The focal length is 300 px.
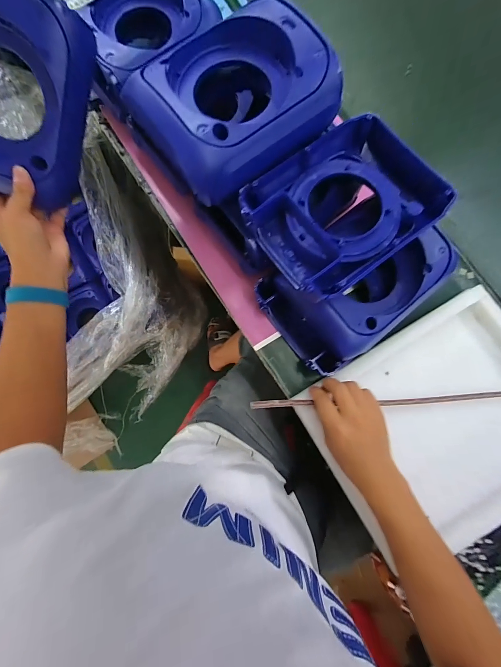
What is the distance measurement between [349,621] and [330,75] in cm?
56.2

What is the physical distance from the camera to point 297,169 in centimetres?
39.4

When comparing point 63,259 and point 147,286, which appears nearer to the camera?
point 63,259

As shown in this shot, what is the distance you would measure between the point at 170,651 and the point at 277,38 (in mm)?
545

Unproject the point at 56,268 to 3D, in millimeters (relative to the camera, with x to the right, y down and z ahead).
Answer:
(-256, -86, 390)

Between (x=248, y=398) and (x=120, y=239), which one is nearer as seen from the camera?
(x=248, y=398)

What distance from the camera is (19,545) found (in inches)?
5.74

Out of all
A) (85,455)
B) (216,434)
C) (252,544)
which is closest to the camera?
(252,544)

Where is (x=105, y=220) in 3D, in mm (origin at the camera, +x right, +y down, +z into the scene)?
(-503, -393, 1026)

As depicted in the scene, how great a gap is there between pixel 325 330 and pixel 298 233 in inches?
5.32

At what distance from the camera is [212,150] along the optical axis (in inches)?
13.07

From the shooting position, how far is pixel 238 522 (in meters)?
0.28

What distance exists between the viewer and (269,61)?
1.187 ft

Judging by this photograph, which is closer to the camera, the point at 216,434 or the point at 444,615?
the point at 444,615

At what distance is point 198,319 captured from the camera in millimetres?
1166

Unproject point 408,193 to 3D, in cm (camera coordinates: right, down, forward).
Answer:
(21.8, -19.4, 40.9)

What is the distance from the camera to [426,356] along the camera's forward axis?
56.3 cm

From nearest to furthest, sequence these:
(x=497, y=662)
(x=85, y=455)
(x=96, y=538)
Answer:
(x=96, y=538) < (x=497, y=662) < (x=85, y=455)

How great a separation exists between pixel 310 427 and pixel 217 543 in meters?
0.23

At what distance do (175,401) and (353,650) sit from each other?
3.657 feet

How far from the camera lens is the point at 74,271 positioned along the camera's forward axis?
3.375ft

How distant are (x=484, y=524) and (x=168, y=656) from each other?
512 millimetres

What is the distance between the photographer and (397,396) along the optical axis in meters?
0.62
